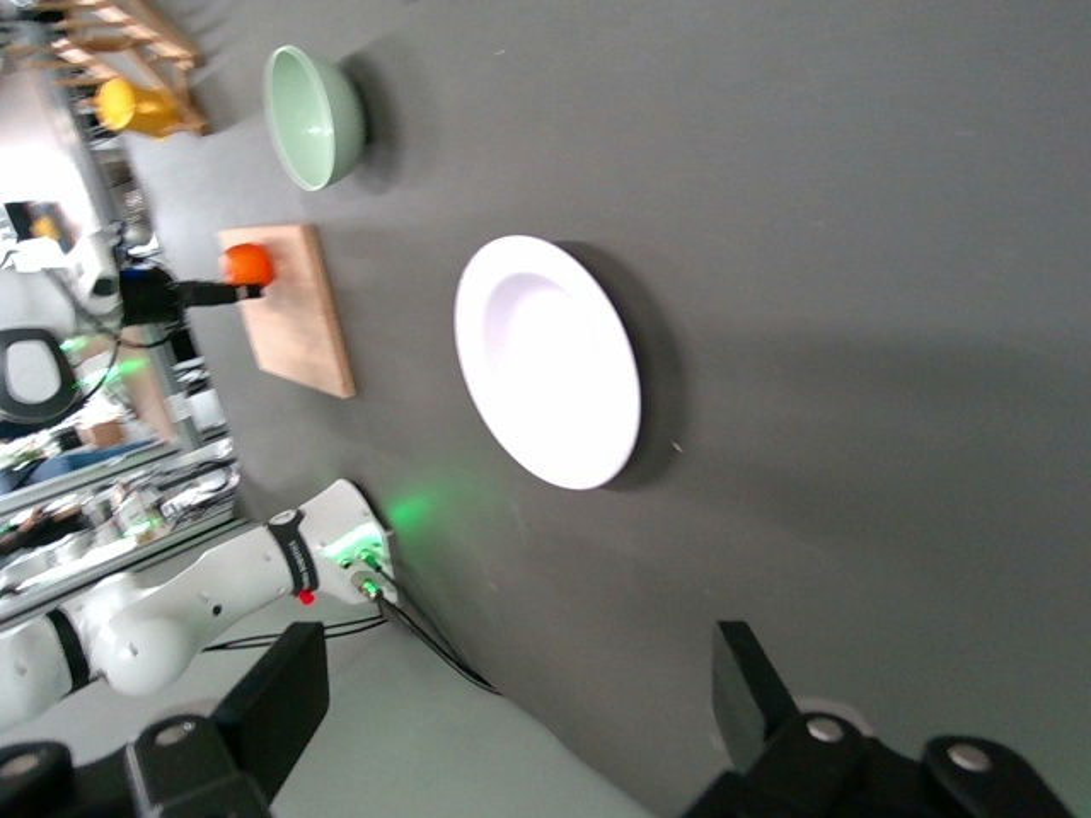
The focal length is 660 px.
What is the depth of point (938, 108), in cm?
30.9
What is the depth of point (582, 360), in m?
0.541
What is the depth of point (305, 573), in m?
0.963
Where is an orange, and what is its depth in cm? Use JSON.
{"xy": [248, 266], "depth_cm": 91.8}
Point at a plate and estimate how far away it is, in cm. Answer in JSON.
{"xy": [548, 363], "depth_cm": 57.8}
